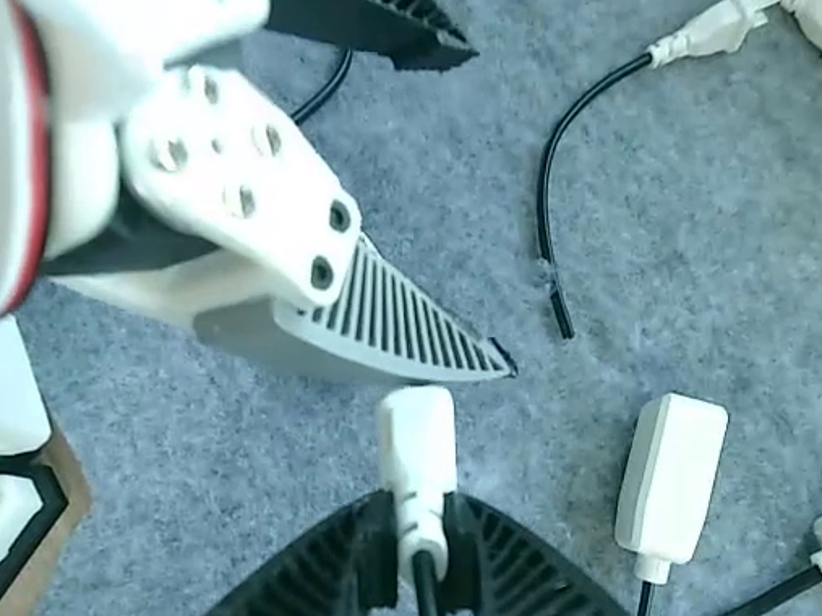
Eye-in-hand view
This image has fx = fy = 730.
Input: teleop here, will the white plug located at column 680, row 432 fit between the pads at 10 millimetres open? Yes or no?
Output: no
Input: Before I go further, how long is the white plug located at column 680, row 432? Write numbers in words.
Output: fifty-seven millimetres
